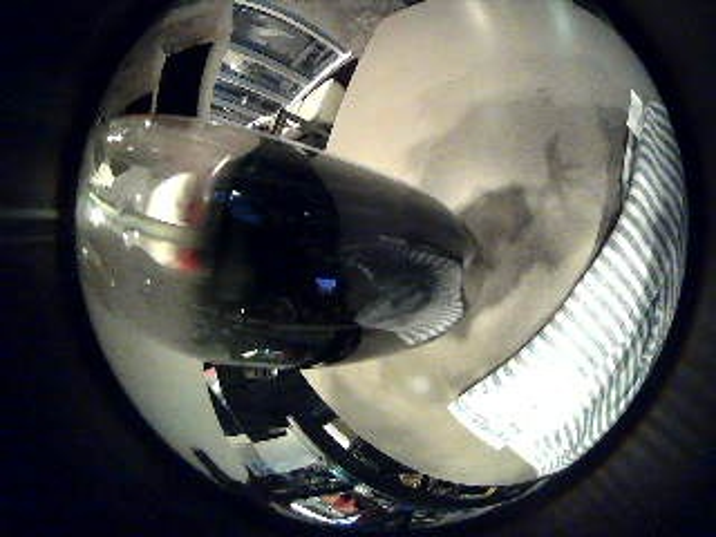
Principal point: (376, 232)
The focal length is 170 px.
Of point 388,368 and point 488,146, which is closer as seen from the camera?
point 488,146

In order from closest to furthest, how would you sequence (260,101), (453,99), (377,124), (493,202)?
(493,202) < (453,99) < (377,124) < (260,101)

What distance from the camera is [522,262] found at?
9.4cm

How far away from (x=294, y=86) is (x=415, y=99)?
3641mm

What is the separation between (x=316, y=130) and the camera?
3.603 ft

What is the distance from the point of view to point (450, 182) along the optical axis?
141mm

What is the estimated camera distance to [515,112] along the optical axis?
10.3cm

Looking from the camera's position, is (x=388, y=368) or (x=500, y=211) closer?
(x=500, y=211)

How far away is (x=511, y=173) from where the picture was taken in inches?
4.21

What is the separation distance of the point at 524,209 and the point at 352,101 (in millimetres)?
320

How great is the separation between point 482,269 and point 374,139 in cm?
20.0

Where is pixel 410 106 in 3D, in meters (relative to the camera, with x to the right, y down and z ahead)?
(0.038, -0.149, 0.183)

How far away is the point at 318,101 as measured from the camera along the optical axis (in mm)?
1388

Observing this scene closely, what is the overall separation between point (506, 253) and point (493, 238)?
15 mm

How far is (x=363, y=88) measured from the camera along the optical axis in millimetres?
258

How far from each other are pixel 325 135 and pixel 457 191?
51.12 inches

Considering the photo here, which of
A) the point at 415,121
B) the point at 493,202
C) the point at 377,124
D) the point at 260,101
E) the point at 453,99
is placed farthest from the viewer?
the point at 260,101

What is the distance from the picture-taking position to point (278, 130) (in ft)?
2.955

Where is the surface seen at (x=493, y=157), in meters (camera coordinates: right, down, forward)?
(0.093, -0.056, 0.117)

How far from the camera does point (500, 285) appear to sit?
0.336ft

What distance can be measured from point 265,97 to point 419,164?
4076 millimetres

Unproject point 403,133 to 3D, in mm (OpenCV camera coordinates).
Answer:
(28, -109, 184)

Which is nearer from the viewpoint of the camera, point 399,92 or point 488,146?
point 488,146
